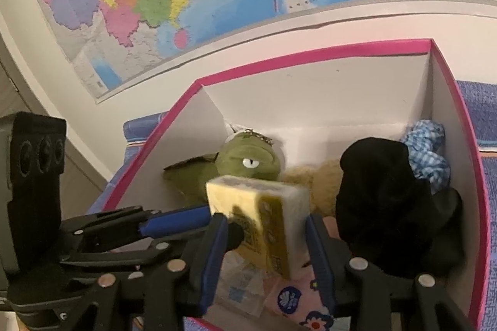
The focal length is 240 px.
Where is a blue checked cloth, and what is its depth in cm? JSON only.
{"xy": [425, 137], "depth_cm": 15.5}
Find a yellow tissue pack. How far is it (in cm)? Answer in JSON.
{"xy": [270, 212], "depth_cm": 11.0}
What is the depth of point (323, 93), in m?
0.23
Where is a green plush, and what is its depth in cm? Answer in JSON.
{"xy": [249, 156], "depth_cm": 22.9}
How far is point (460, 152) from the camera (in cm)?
10.2
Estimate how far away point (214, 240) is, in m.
0.09
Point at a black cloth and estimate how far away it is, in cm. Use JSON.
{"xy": [391, 222], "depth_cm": 11.6}
